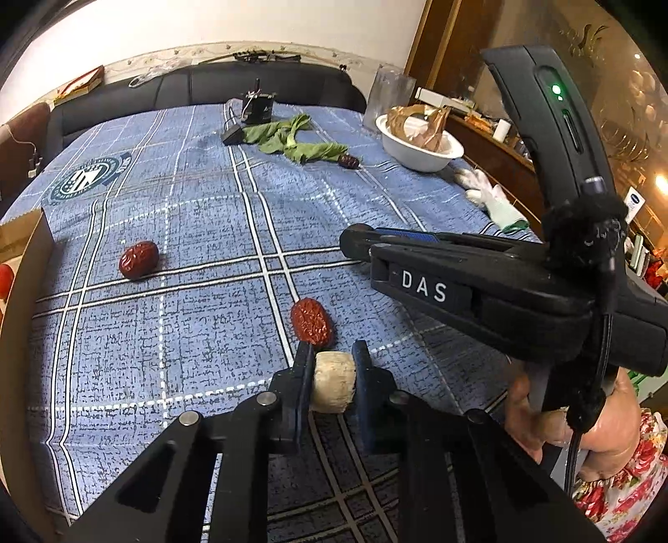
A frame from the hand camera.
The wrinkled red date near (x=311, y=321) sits 13.3cm from the camera.
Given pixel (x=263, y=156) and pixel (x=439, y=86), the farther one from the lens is pixel (x=439, y=86).
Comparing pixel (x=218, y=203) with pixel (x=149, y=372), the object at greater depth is pixel (x=218, y=203).
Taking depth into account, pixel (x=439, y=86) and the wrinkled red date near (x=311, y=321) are 125.8cm apart.
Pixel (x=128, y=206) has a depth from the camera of 17.2cm.
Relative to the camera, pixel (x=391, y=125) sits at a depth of 33.1cm.
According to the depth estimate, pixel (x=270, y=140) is 31.6cm from the camera.
